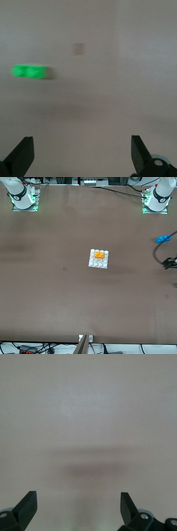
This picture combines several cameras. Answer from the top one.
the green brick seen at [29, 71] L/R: left
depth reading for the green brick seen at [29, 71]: 392 mm
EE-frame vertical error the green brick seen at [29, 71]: 54 mm up
